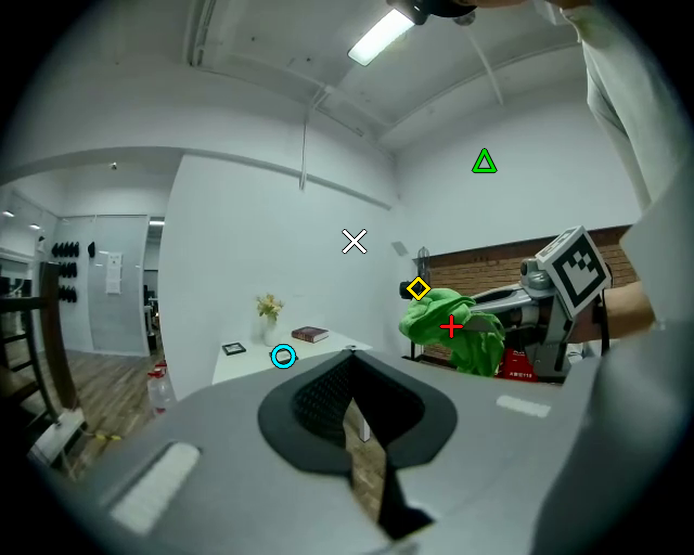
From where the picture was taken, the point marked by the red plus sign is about 0.6 feet away.
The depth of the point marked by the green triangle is 4.2 feet.
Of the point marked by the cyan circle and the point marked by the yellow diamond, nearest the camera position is the point marked by the cyan circle.
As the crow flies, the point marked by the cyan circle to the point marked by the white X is 4.1 feet.
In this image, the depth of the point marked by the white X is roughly 5.5 feet.
